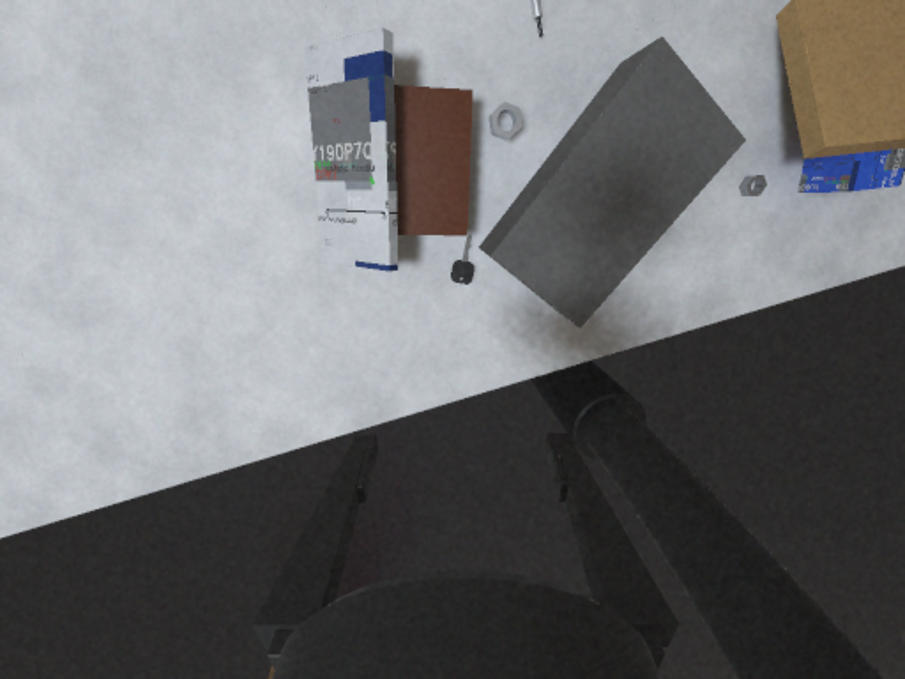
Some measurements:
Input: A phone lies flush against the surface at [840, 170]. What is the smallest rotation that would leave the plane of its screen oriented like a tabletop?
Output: 90°.
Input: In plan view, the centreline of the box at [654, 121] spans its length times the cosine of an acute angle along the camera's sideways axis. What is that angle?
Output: 52°.
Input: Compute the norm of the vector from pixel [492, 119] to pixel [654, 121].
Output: 13.1 cm.
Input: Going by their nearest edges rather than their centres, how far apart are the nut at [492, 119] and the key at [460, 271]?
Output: 8.9 cm.
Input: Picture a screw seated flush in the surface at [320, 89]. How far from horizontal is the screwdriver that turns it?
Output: 52°.
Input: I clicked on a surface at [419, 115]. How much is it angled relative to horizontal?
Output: 0°.
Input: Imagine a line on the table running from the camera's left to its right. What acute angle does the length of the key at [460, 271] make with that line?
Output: 78°.
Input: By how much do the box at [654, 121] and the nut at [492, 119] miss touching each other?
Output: 3.7 cm.
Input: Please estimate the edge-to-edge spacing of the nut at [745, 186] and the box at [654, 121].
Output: 6.5 cm.
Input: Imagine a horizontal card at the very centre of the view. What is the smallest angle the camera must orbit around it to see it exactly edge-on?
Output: 69°.
